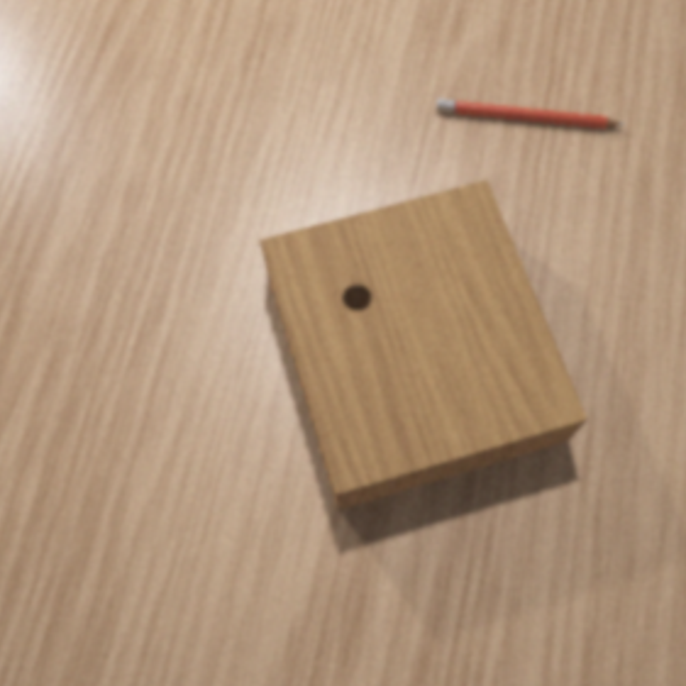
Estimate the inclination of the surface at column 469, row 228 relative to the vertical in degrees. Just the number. 90
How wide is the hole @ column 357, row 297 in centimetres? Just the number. 1.8
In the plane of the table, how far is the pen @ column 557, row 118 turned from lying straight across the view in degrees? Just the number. 7
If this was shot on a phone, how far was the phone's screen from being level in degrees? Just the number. 24
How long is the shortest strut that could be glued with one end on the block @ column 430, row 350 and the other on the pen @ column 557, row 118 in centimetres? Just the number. 7.9
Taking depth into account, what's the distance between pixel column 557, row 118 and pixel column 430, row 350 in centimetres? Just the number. 21.4
